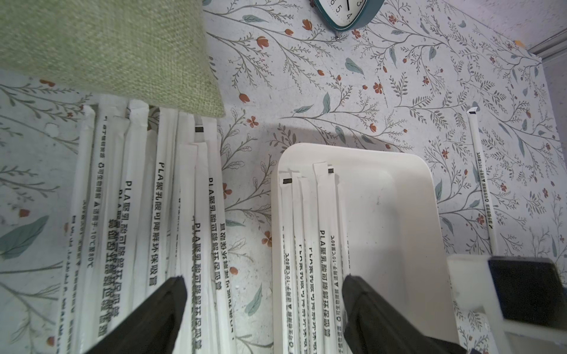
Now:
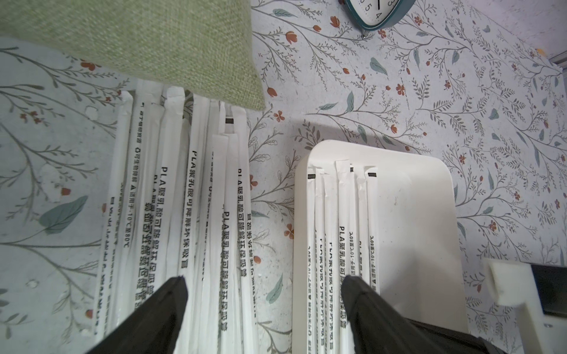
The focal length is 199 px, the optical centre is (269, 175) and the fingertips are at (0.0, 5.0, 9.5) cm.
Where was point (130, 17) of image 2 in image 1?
[65, 30]
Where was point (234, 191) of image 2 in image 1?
[205, 201]
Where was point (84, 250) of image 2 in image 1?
[44, 274]
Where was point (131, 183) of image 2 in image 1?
[95, 200]
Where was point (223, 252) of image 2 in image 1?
[194, 266]
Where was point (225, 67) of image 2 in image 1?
[173, 76]
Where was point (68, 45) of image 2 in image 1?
[5, 62]
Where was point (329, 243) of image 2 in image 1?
[308, 249]
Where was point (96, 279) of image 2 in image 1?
[58, 303]
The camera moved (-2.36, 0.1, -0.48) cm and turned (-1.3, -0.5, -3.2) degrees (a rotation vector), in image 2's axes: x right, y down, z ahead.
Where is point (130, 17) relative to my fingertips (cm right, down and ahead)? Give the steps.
In image 1: (65, 30)
Lens distortion: small
Without the rotation = (65, 30) rotated by (1.3, 0.5, 3.2) degrees = (74, 13)
Parallax in x = 74 − 130 = -56 px
Pixels from centre = 74 − 269 = -195 px
Depth = (focal length × move right − pixels from centre × move ahead) / parallax = (199 × (-2.36) − (-195) × (-0.48)) / (-56) = (-469.64 − 93.6) / (-56) = -563.24 / (-56) = 10.1 cm
Right of the camera ≈ -7.1 cm
Down from the camera ≈ -7.6 cm
Offset = (right, down, depth) − fingertips = (-7.1, -7.6, 10.1) − (0.0, 5.0, 9.5) = (-7.1, -12.6, 0.6) cm
If I closed now, would that point be between the fingertips? no
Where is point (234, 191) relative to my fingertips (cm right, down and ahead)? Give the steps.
In image 1: (205, 201)
Lens distortion: small
Without the rotation = (205, 201) rotated by (1.3, 0.5, 3.2) degrees = (206, 193)
Parallax in x = 206 − 234 = -28 px
Pixels from centre = 206 − 269 = -63 px
Depth = (focal length × move right − pixels from centre × move ahead) / parallax = (199 × (-2.36) − (-63) × (-0.48)) / (-28) = (-469.64 − 30.24) / (-28) = -499.88 / (-28) = 17.9 cm
Right of the camera = (x − centre x) × depth / focal length = (234 − 269) × 17.9 / 199 = -3.1 cm
Down from the camera = (y − centre y) × depth / focal length = (191 − 175) × 17.9 / 199 = 1.4 cm
Offset = (right, down, depth) − fingertips = (-3.1, 1.4, 17.9) − (0.0, 5.0, 9.5) = (-3.1, -3.6, 8.4) cm
If I closed now, would that point be between the fingertips? no
